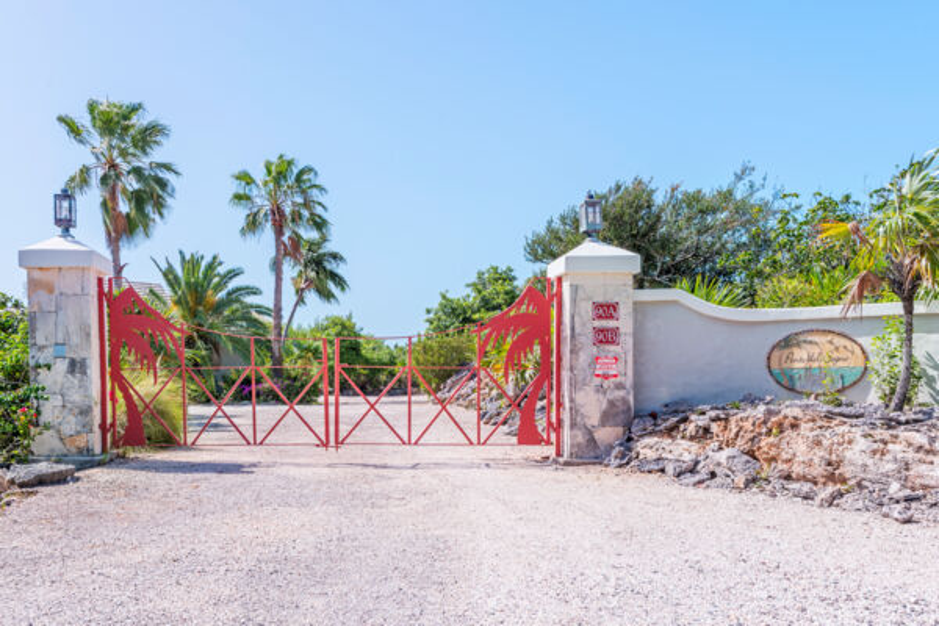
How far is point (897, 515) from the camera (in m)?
5.012
